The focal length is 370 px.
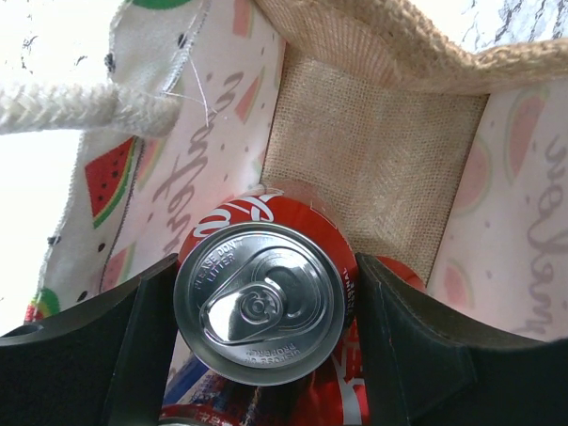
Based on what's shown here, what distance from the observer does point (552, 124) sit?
0.12 m

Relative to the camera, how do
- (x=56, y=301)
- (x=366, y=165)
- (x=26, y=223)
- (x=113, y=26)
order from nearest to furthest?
(x=113, y=26)
(x=56, y=301)
(x=366, y=165)
(x=26, y=223)

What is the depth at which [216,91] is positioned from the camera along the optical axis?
0.443 ft

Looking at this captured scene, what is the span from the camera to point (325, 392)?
0.12 metres

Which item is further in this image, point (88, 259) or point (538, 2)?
point (538, 2)

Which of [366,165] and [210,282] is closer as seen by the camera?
[210,282]

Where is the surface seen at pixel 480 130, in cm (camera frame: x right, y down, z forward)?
(10.4, -4.4, 19.4)

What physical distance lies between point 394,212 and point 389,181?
19 mm

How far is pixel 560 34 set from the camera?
18.8cm

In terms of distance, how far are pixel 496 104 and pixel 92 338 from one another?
0.19 m

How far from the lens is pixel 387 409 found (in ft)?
0.33

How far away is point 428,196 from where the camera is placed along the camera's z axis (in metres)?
0.21

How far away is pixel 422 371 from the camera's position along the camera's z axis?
0.08 meters

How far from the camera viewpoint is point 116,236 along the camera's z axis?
117mm

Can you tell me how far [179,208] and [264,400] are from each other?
83 millimetres

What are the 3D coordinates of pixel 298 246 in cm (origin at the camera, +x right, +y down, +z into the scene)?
(0.4, 1.0, 11.1)

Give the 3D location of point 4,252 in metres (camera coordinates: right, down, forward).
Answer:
(-0.214, 0.030, 0.281)

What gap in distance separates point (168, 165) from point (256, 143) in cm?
8.3

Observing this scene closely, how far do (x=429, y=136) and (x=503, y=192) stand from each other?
0.197 ft

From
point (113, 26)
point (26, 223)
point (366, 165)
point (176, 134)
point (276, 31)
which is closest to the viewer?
point (113, 26)

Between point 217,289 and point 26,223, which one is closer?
point 217,289

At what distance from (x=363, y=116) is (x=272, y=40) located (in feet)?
0.23

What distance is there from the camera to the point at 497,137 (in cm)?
17.0
